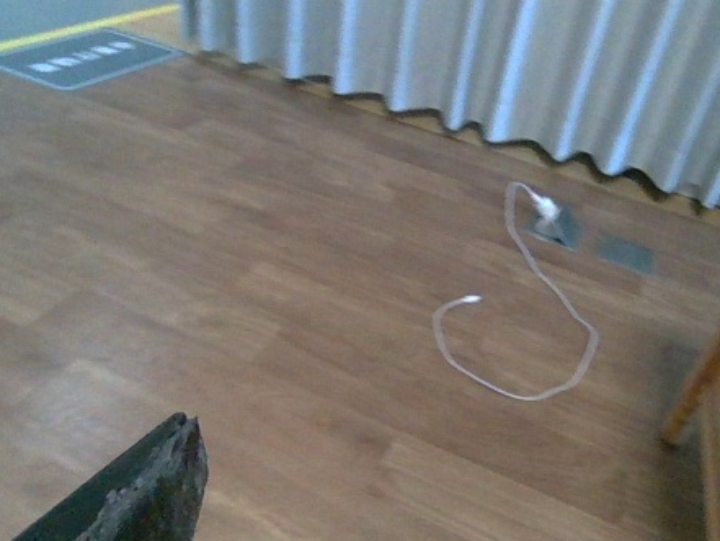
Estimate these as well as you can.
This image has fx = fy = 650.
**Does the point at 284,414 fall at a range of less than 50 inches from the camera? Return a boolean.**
true

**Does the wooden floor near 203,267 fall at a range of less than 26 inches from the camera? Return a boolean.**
false

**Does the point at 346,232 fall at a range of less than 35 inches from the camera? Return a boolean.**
false

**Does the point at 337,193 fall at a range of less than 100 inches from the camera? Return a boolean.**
true

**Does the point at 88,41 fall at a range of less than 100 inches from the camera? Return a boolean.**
true

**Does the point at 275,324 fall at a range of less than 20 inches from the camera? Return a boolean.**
false

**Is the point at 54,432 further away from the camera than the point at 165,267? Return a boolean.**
false

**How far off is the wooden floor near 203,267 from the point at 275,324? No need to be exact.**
8 inches

